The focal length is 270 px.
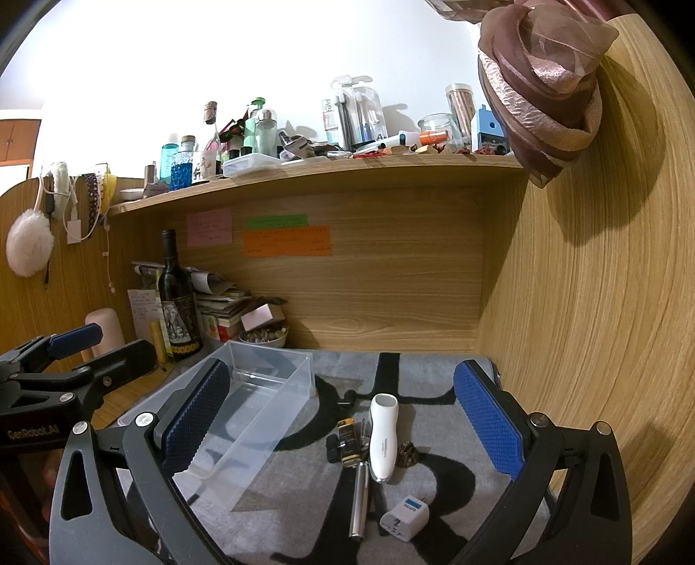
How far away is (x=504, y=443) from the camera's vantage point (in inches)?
2.41

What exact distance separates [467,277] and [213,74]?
0.849 metres

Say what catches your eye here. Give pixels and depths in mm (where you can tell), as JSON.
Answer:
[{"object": "white plug adapter", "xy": [405, 517]}, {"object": "silver metal cylinder", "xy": [360, 499], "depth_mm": 205}, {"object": "knotted curtain", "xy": [542, 87]}, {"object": "wooden side panel", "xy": [586, 326]}]

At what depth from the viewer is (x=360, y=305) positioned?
568 millimetres

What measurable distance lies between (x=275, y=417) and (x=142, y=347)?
212 millimetres

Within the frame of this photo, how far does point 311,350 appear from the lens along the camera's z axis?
21.74 inches

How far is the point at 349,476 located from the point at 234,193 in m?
0.446

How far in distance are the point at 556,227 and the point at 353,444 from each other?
342 mm

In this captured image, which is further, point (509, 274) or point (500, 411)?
point (509, 274)

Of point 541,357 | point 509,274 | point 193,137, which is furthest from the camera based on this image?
point 193,137

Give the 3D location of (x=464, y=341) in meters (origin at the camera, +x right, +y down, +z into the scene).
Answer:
(0.270, 0.117, 0.535)

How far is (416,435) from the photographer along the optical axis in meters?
0.305

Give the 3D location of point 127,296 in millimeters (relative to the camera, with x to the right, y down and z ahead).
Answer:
(-502, 20, 485)

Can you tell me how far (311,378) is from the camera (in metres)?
0.403

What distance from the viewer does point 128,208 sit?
1.261 ft

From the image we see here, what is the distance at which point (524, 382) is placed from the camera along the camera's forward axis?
281 mm

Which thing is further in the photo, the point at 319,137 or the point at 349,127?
the point at 319,137

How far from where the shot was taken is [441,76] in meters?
0.425
